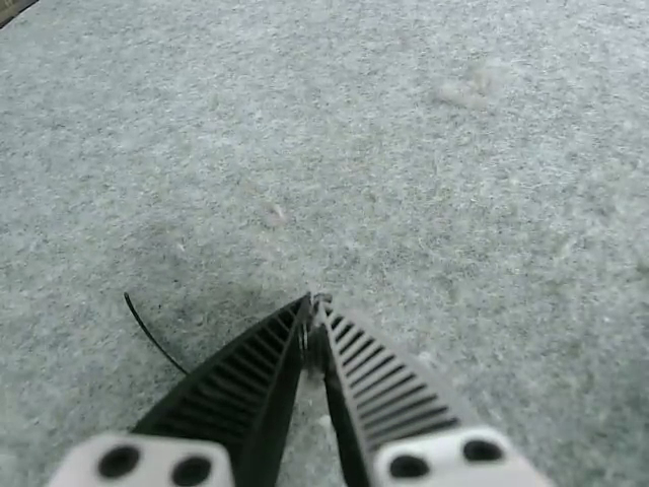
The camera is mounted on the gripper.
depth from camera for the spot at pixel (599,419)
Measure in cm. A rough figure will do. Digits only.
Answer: 17
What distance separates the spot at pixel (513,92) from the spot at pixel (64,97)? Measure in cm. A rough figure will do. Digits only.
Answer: 30
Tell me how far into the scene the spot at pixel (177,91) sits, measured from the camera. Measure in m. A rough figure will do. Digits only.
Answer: 0.32
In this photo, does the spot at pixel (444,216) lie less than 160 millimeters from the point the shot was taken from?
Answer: no
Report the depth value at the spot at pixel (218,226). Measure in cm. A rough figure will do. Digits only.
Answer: 24
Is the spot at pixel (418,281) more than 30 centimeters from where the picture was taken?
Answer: no
